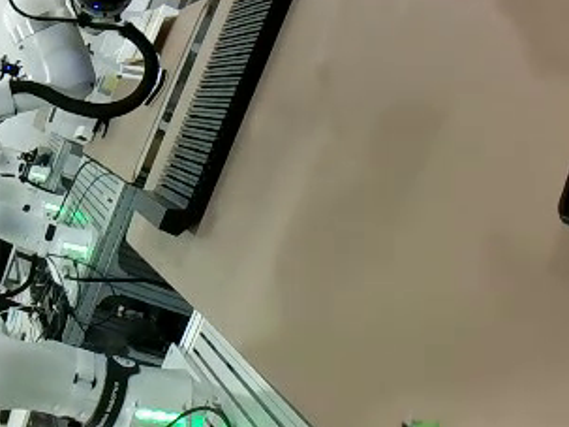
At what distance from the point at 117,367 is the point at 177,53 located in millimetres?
1304

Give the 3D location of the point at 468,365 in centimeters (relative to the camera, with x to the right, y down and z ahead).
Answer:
(11.3, 9.0, 39.5)

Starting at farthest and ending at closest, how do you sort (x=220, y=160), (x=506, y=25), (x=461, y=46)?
1. (x=220, y=160)
2. (x=461, y=46)
3. (x=506, y=25)

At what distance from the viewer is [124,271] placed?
2.17 meters

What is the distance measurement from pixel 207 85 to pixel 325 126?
362mm

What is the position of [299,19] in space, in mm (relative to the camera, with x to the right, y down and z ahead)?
(23, -240, 822)

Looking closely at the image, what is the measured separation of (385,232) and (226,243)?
11.74 inches

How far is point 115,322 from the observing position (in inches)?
98.37

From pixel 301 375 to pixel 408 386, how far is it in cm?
13.5

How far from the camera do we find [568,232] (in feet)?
1.20

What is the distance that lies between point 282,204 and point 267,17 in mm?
300

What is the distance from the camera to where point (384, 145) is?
0.56 m

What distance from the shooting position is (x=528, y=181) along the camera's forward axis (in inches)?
16.05

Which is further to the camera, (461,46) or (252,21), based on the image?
(252,21)

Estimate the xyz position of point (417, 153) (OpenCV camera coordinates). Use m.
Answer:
(0.104, -0.047, 0.521)

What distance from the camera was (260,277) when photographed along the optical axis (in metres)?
0.68

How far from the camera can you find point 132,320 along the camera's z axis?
2633mm

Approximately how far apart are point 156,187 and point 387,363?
0.62 meters

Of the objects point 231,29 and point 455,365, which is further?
point 231,29

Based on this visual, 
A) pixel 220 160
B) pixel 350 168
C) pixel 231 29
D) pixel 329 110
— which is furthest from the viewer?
pixel 231 29

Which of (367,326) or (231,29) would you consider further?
(231,29)

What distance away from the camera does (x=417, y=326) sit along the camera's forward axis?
0.45 m

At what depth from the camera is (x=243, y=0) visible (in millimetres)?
982
